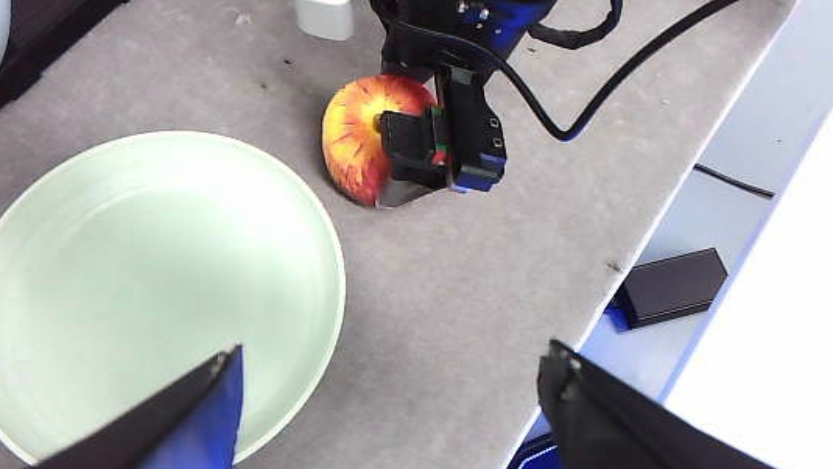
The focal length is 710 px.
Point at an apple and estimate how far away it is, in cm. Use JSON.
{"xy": [357, 161], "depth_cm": 38.3}
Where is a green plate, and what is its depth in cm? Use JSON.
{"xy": [162, 250], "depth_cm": 42.0}
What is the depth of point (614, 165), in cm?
45.4
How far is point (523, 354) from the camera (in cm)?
40.0
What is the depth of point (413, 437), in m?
0.380
